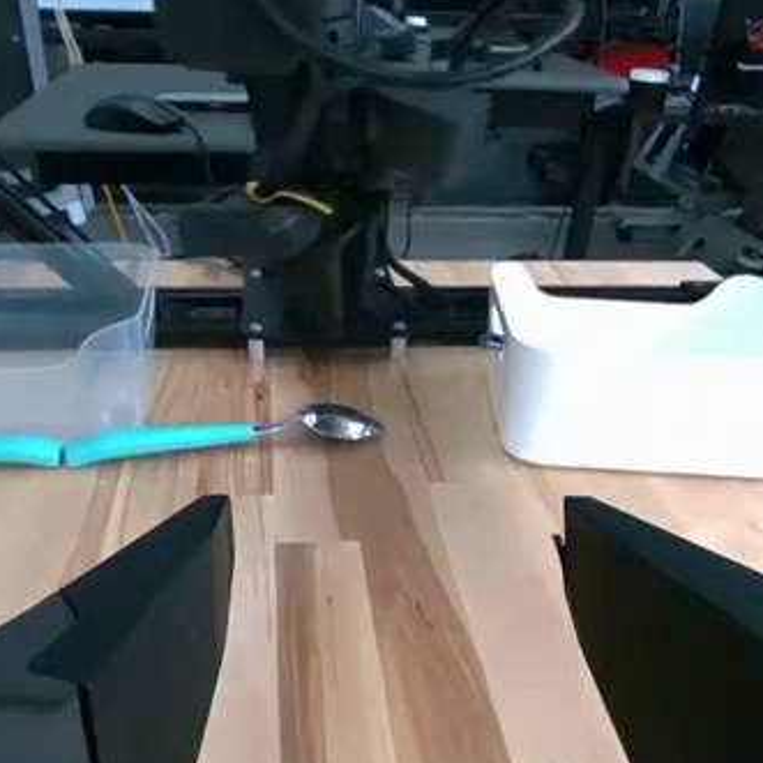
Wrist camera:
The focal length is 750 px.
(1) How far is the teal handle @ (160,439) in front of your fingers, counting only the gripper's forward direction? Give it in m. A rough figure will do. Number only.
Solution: 0.31
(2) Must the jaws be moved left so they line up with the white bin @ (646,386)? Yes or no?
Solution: no
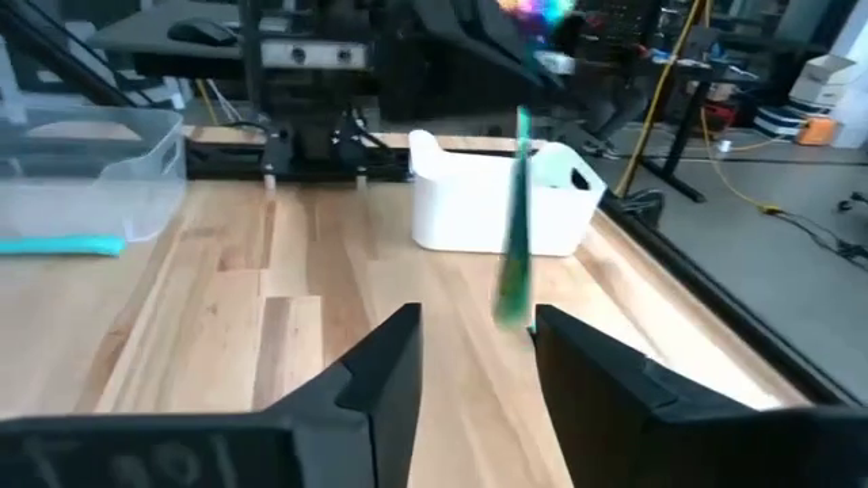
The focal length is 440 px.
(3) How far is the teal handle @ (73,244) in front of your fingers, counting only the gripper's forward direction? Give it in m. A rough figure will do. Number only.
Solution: 0.25
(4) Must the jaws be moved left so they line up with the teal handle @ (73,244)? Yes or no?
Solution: yes
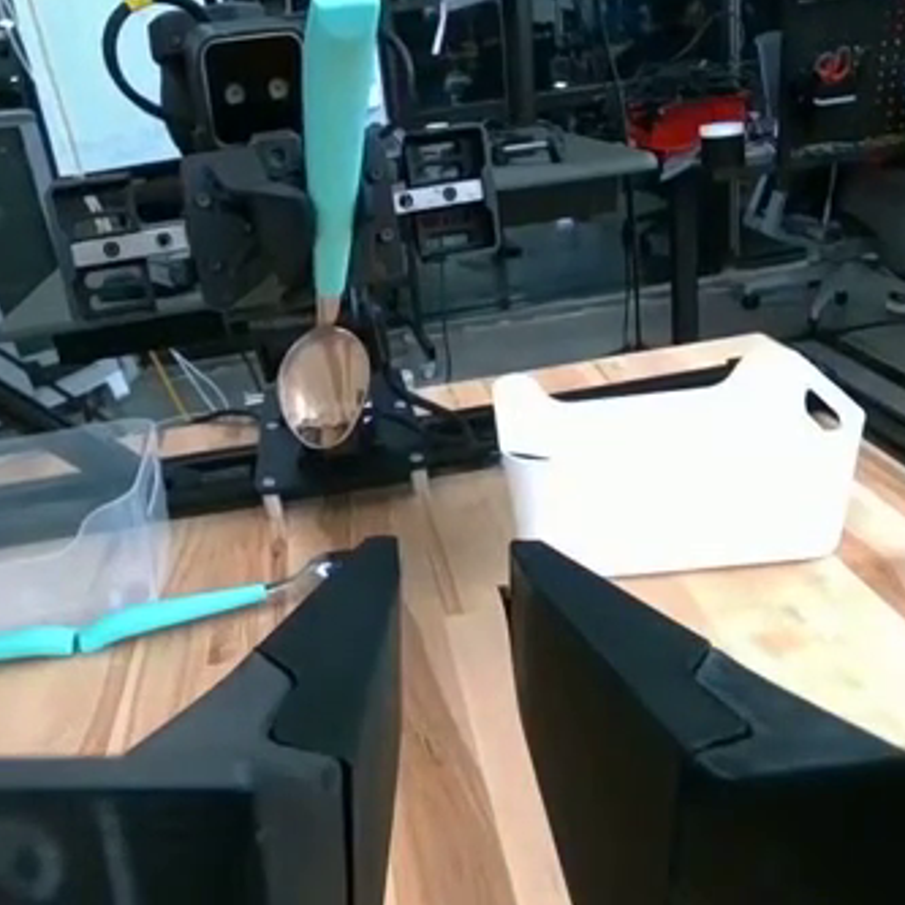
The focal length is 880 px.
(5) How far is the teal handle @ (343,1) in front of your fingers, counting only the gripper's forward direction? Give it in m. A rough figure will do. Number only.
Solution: 0.17
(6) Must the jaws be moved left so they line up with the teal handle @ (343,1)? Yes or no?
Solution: yes
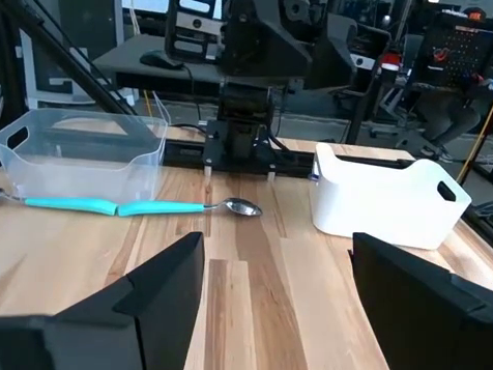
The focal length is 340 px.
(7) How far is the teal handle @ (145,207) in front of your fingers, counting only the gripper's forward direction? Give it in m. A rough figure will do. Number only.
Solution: 0.30
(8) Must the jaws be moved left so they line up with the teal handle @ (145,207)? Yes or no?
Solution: yes
